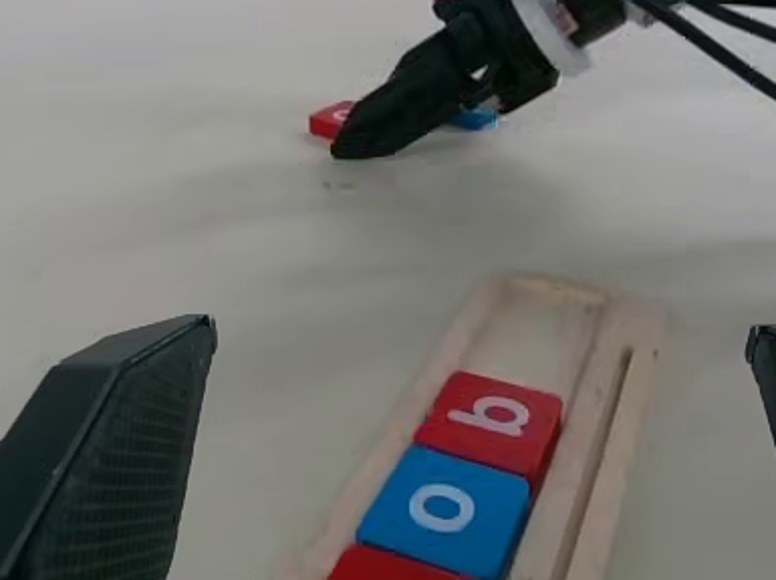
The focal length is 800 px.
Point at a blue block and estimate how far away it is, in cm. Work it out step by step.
Position in the image: (452, 514)
Endpoints: (383, 486), (516, 543)
Apparent size = √((516 - 383)² + (543 - 486)²) = 145 px
Actual size ≈ 3.3 cm
Depth = focal length × actual size / apparent size = 800 × 3.3 / 145 = 18.2 cm
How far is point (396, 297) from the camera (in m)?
0.28
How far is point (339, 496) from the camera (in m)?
0.20
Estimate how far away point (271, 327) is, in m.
0.26
